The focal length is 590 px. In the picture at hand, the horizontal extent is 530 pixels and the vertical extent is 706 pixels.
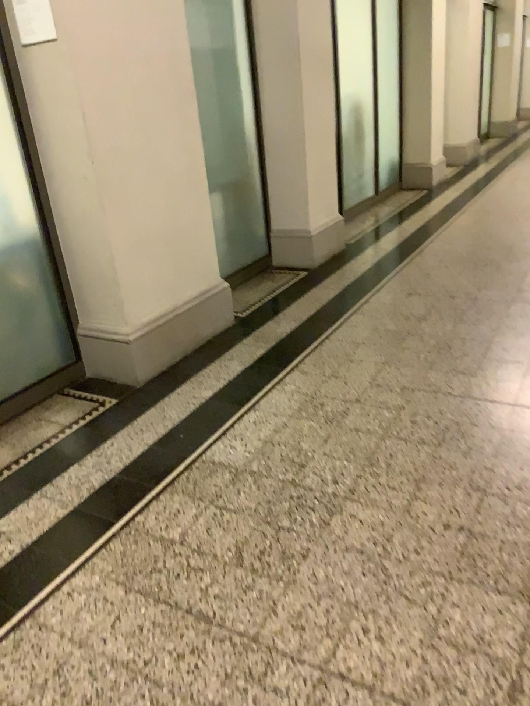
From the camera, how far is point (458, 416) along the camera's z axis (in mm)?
2316

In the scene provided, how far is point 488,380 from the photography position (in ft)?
8.32

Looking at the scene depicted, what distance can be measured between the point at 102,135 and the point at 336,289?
70.8 inches

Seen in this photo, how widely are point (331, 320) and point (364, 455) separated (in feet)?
4.30

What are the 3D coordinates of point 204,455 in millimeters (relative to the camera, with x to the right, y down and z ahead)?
(-226, 417, 2229)

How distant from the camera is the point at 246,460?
7.14ft

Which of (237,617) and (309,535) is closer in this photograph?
(237,617)

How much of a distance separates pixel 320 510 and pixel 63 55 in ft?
6.71

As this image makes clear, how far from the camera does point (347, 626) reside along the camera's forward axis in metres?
1.49

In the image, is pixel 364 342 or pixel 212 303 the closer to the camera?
pixel 364 342

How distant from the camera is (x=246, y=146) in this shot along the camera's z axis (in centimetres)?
425

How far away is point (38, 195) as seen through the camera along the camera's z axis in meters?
2.81

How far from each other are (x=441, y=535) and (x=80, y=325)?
6.59 ft

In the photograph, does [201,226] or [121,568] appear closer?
[121,568]

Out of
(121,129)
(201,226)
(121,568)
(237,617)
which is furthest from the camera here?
(201,226)

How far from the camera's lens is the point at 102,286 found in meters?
2.79

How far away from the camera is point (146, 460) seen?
223 cm

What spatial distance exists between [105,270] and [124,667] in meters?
1.78

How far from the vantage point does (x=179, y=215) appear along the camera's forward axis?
3.08 metres

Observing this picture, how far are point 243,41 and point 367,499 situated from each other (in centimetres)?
334

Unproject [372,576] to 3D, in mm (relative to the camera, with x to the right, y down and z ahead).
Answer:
(301, 639, 1623)

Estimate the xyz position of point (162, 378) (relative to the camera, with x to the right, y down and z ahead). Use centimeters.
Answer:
(-50, 16, 290)

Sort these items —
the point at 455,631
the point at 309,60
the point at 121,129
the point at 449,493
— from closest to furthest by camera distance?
the point at 455,631, the point at 449,493, the point at 121,129, the point at 309,60
